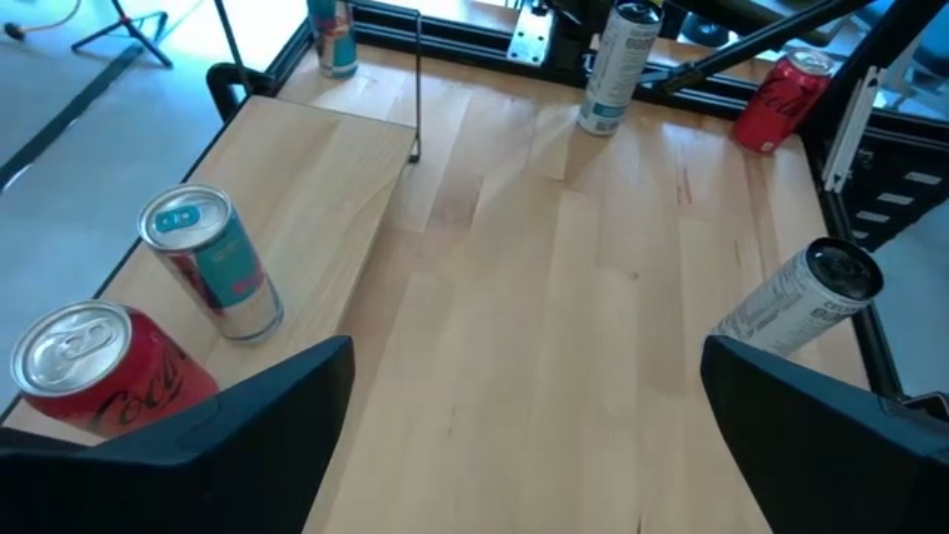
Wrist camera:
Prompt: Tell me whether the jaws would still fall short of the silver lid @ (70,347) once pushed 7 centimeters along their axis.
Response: Yes

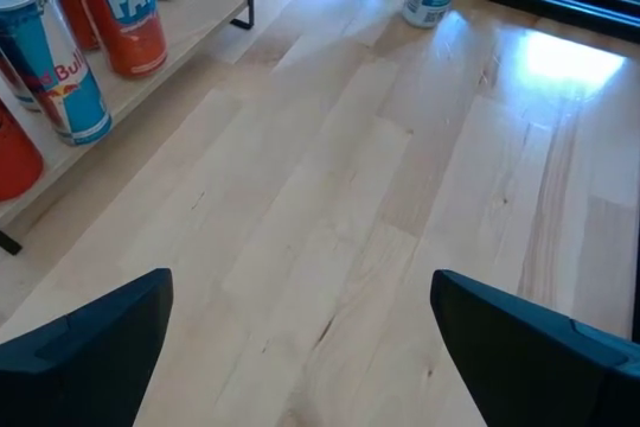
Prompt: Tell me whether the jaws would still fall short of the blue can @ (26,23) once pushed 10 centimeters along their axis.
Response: Yes

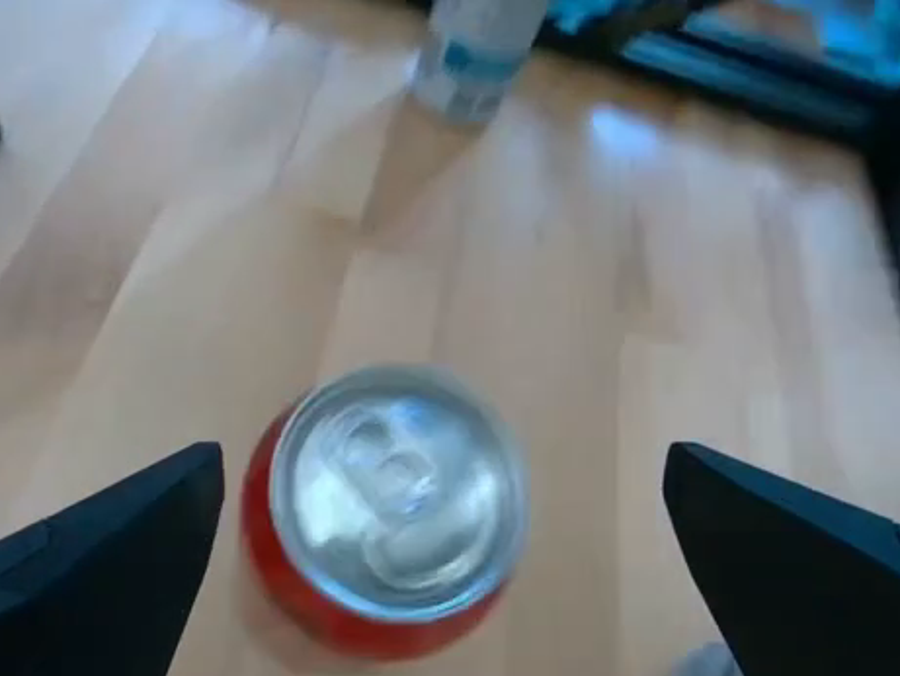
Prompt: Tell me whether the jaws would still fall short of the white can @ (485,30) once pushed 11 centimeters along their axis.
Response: Yes

